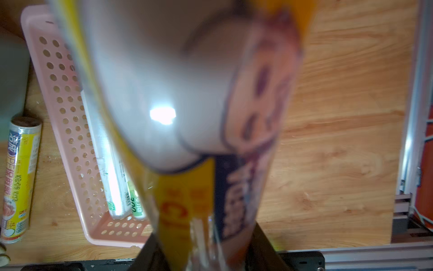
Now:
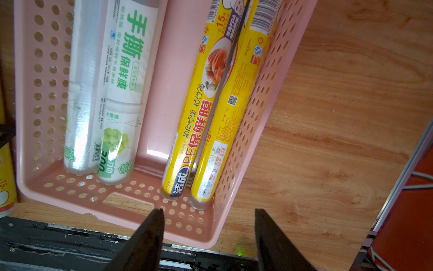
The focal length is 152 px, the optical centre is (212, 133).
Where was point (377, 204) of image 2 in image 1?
[390, 167]
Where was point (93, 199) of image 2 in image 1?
[133, 234]
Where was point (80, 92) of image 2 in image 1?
[104, 163]
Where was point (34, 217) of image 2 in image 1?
[105, 257]
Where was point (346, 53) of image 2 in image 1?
[294, 50]
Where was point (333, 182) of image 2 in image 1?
[333, 161]
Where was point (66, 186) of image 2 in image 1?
[115, 229]
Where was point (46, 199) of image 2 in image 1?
[104, 242]
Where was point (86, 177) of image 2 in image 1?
[127, 219]
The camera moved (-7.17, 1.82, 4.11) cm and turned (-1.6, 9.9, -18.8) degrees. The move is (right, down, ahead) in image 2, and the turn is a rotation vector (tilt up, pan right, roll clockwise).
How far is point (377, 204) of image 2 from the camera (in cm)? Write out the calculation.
Same point in image 1: (390, 167)
Lens distortion: small, but non-square pixels can throw off triangulation
Estimated depth ≈ 28.1 cm
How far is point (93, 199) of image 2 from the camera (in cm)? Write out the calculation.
Same point in image 1: (133, 234)
Lens distortion: small, but non-square pixels can throw off triangulation
Estimated depth ≈ 20.3 cm
